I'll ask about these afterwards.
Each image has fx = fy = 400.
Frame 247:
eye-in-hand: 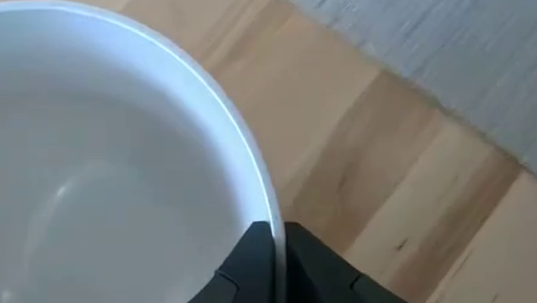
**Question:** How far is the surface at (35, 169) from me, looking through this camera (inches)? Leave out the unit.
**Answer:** 5.8

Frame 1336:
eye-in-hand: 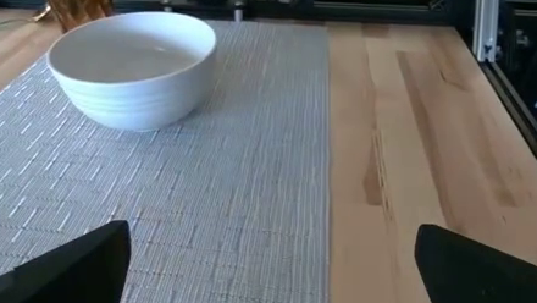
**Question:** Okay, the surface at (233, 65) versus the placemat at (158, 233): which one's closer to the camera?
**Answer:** placemat at (158, 233)

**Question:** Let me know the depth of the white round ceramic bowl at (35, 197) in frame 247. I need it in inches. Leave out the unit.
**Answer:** 5.9

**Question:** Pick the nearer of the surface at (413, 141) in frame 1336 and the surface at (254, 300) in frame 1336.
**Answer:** surface at (254, 300) in frame 1336

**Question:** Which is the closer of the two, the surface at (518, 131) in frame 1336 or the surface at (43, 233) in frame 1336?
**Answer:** surface at (43, 233) in frame 1336

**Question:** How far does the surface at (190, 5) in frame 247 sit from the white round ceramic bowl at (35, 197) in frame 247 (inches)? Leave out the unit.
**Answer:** 6.2

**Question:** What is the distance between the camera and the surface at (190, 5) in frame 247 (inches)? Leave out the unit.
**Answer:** 9.9

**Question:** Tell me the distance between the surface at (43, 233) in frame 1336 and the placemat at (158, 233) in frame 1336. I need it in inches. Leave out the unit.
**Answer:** 3.5

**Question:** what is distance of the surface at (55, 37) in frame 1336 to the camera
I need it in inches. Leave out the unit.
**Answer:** 22.7

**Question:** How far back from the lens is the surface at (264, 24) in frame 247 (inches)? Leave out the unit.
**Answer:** 9.8

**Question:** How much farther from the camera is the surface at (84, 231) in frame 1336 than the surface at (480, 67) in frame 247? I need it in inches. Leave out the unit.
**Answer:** 2.5

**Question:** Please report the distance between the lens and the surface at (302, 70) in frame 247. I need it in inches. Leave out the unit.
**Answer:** 9.5

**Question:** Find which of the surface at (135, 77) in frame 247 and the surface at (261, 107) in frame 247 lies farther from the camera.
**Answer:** surface at (261, 107) in frame 247

